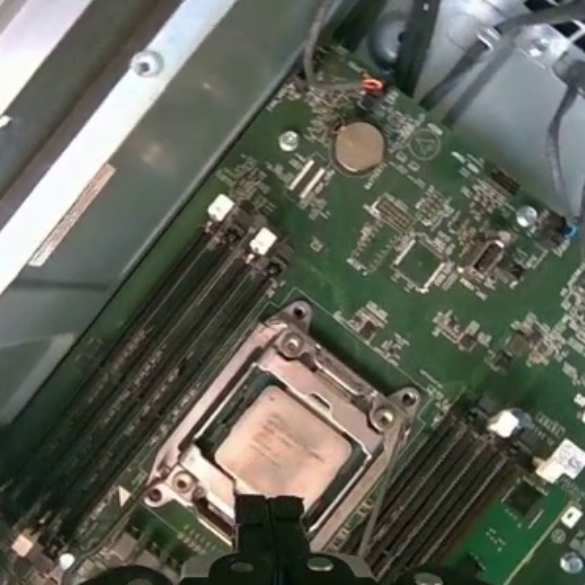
If this photo were turned upside down, would the socket show up to the left or right of the round coin battery at x=358, y=145?
Right
Does moving the socket to the image centre require increasing its x-coordinate?
Yes
